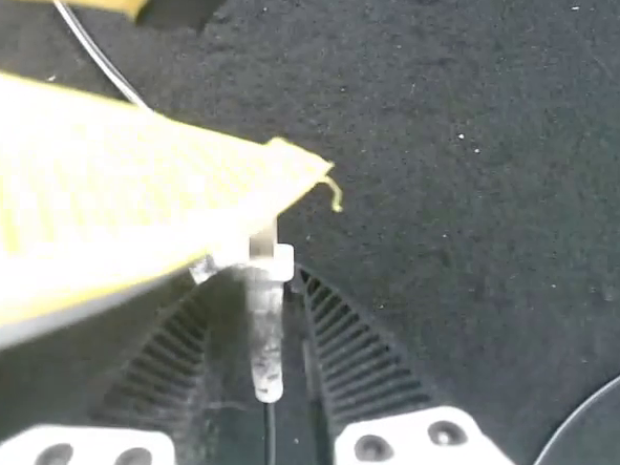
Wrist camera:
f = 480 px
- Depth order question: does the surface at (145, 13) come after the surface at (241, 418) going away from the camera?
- No
